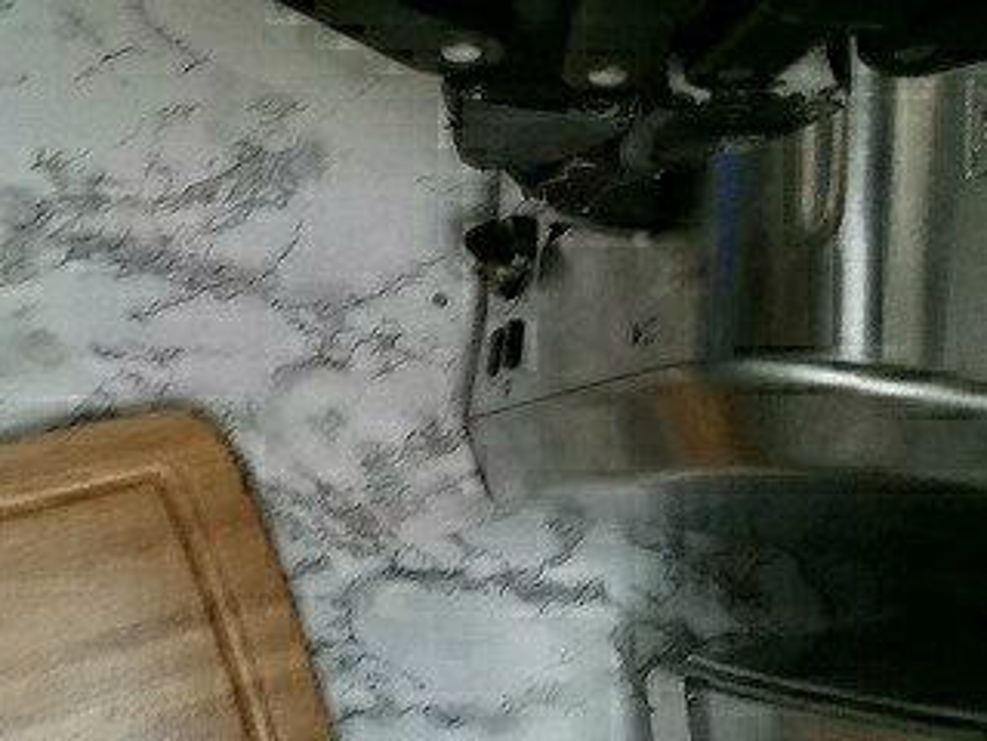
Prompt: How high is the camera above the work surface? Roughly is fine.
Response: 34 cm

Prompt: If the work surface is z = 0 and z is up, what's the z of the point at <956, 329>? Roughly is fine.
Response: 17 cm

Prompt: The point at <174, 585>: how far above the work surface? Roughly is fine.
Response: 2 cm

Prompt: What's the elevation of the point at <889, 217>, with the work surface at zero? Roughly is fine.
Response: 17 cm

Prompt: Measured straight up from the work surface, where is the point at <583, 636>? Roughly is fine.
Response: 0 cm

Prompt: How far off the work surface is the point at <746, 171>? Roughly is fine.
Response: 16 cm

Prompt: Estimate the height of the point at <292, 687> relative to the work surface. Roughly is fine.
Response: 2 cm

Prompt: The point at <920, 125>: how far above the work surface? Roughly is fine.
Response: 18 cm

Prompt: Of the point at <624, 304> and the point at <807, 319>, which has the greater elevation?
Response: the point at <807, 319>

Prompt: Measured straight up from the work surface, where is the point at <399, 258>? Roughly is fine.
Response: 0 cm

